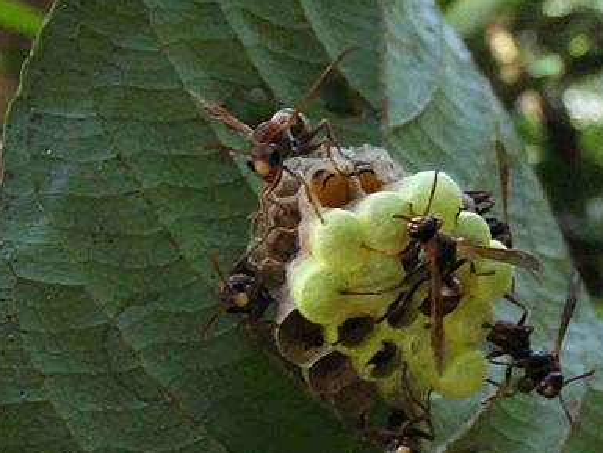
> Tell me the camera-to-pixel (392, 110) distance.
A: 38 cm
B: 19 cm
B
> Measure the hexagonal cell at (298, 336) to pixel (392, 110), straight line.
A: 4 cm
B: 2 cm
A
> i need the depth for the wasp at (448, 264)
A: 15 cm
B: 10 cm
A
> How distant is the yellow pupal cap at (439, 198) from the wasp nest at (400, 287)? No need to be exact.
1 cm
